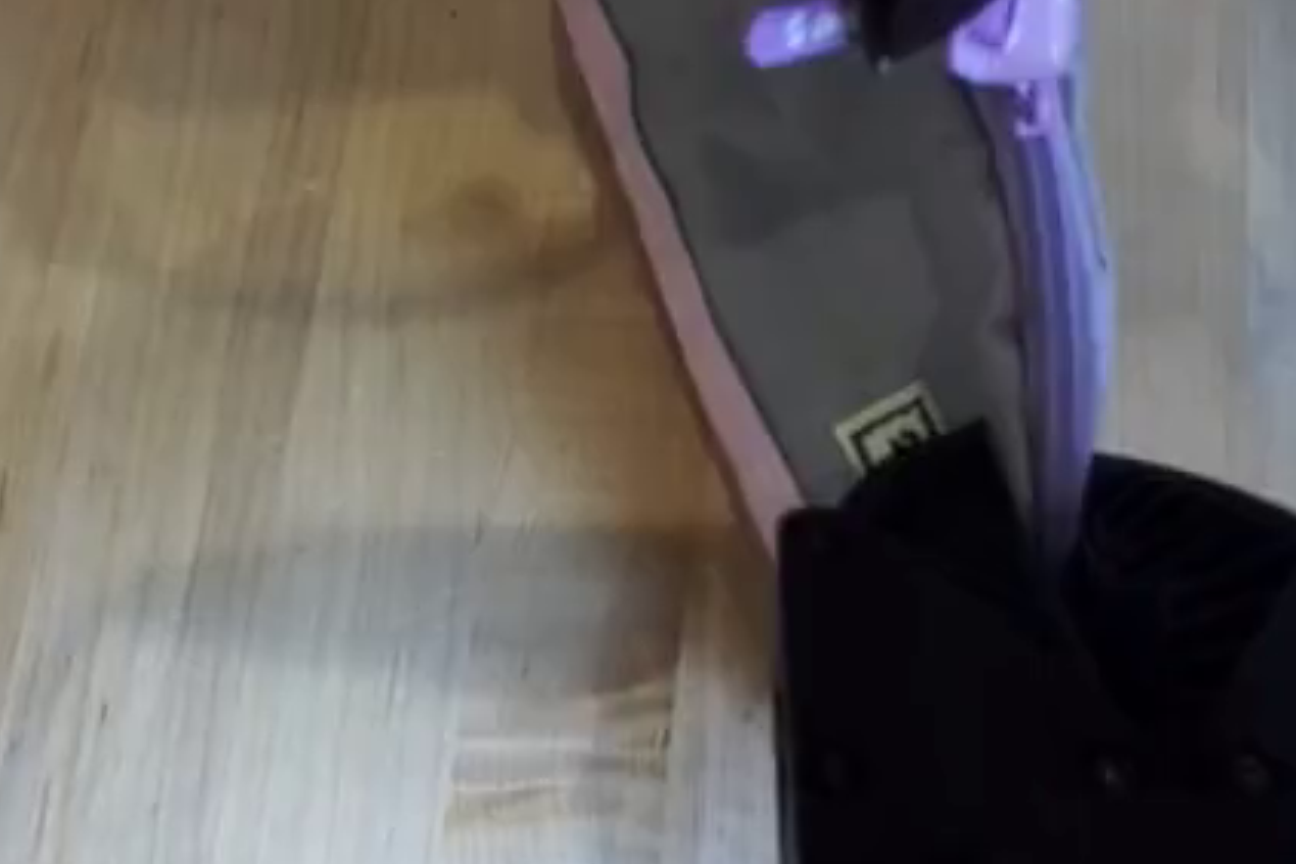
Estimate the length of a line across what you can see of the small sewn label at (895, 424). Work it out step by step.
Real size ≈ 1.8 cm
Endpoints: (846, 449), (934, 406)
Size in pixels = √((934 - 846)² + (449 - 406)²) = 98 px
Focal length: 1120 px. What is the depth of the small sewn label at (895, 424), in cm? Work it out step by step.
Distance = focal length × real size / size in pixels = 1120 × 1.8 / 98 = 20.6 cm
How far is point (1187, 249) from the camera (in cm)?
29.1
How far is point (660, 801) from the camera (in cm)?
24.4
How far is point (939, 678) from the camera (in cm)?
13.6
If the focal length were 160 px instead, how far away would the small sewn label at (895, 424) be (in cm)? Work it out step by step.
Distance = focal length × real size / size in pixels = 160 × 1.8 / 98 = 2.9 cm
